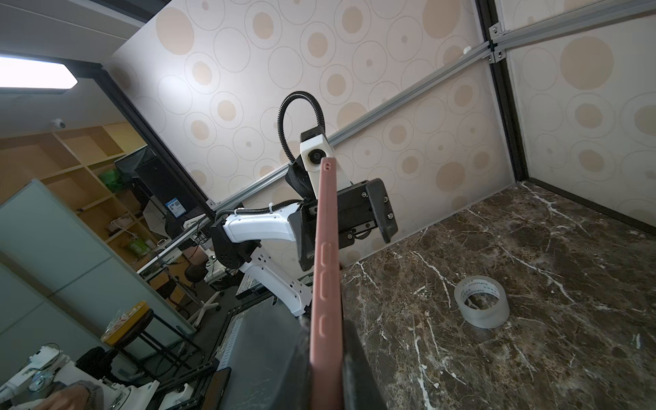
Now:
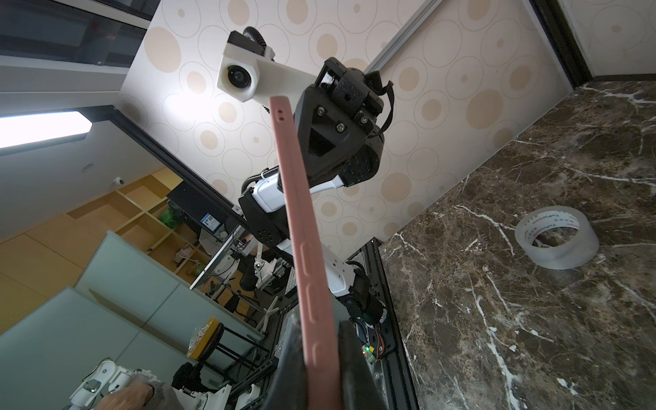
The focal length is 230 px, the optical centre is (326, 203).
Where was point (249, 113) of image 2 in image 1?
[249, 119]
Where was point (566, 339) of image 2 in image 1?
[475, 384]
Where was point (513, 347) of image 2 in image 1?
[436, 385]
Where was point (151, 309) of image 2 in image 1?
[65, 279]
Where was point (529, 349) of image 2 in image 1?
[448, 388]
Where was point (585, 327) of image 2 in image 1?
[489, 377]
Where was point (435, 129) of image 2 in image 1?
[409, 181]
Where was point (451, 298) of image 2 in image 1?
[395, 333]
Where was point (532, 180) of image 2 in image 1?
[474, 248]
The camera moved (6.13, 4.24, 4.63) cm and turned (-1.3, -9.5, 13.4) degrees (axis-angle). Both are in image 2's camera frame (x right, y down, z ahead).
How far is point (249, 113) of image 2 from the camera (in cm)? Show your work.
Match in image 1: (249, 119)
Lens distortion: small
Without the rotation = (249, 119) rotated by (1.3, 9.5, -13.4) degrees = (272, 132)
Shift in x = 272 - 249 = 23 px
Pixels from centre = 272 - 326 = -54 px
Depth = (focal length * move right - pixels from centre * move ahead) / shift = (230 * 6.13 - (-54) * 4.63) / 23 = (1409.9 - (-250.02)) / 23 = 1659.92 / 23 = 72.2 cm
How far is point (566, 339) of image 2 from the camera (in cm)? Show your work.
Match in image 1: (475, 384)
Lens distortion: small, but non-square pixels can throw off triangulation
Depth ≈ 33.2 cm
